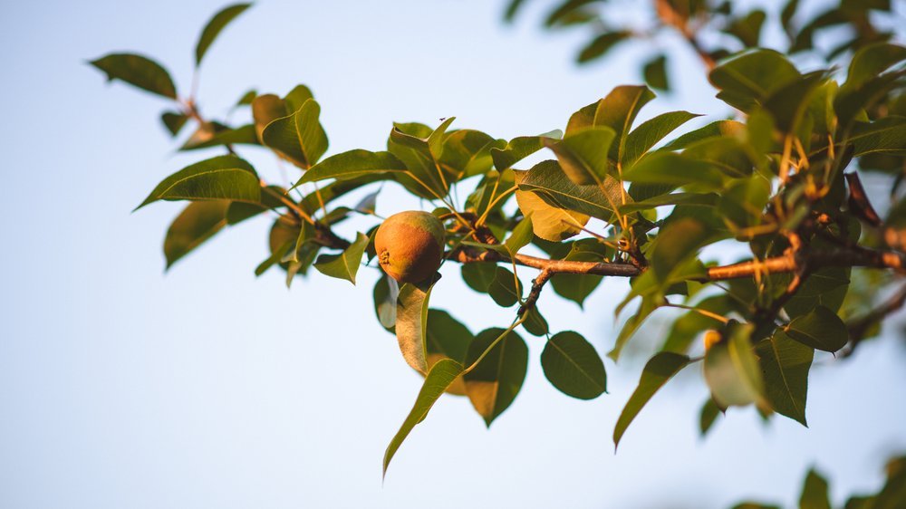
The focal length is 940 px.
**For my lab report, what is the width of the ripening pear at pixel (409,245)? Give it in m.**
0.037 meters, roughly.

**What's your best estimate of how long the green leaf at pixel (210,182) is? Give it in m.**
I'd put the green leaf at pixel (210,182) at 0.070 meters.

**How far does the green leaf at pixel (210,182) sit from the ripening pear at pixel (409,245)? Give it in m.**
0.126 meters or so.

